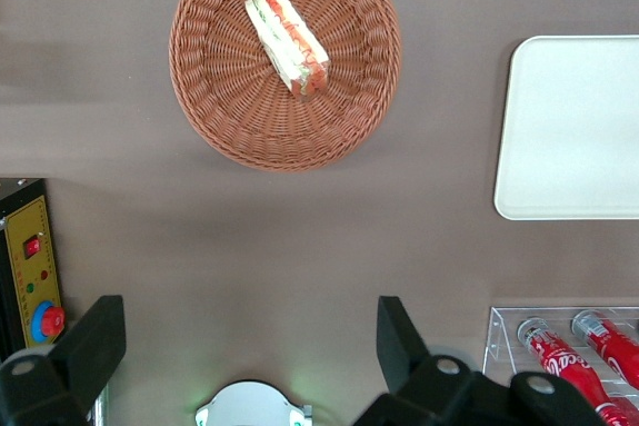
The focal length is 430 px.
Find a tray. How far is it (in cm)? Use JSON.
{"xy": [572, 130], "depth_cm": 60.8}
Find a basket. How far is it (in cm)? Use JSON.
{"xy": [218, 105], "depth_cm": 59.7}
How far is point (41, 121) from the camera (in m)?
0.618
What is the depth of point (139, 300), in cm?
68.9
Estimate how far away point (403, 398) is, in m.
0.089
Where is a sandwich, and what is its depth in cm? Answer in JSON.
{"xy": [286, 38], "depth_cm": 49.3}
